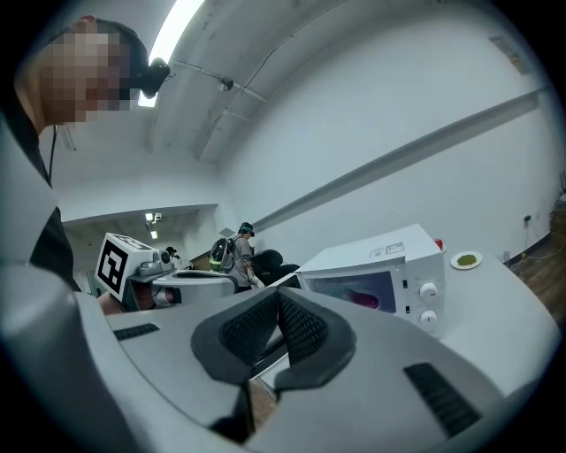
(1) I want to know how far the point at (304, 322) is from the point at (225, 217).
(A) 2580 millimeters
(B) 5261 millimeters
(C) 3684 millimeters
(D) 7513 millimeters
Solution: A
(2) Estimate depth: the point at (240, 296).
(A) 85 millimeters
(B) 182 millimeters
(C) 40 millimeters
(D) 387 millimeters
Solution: A
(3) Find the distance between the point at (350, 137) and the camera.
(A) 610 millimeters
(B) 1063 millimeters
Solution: B
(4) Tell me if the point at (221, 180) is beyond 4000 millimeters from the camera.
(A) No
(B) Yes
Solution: A
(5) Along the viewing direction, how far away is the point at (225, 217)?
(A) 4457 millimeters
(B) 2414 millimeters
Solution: B
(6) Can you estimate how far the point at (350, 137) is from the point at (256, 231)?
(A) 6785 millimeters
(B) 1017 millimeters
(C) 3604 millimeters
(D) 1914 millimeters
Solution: D
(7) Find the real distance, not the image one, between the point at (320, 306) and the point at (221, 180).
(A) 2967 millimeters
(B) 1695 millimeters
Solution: A
